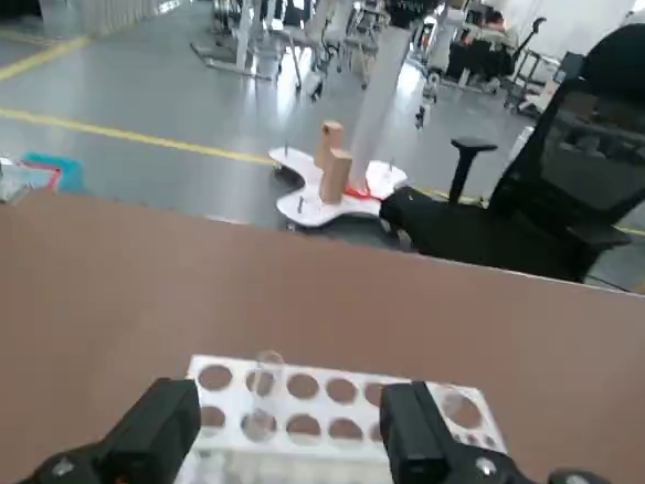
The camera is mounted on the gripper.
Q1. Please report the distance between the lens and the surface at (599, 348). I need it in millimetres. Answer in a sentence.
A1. The surface at (599, 348) lies at roughly 572 millimetres from the camera.

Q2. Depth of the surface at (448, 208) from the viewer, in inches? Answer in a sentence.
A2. The estimated depth of the surface at (448, 208) from the camera is 63.1 inches.

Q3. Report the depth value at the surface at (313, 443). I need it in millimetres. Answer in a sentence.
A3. Relative to the camera, the surface at (313, 443) sits at a depth of 265 millimetres.

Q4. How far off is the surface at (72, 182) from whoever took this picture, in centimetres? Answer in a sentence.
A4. The surface at (72, 182) is at a depth of 184.1 centimetres.

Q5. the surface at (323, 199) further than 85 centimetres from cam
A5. Yep

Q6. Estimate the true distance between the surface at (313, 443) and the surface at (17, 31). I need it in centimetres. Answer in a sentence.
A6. The real-world distance between the surface at (313, 443) and the surface at (17, 31) is approximately 473.4 centimetres.

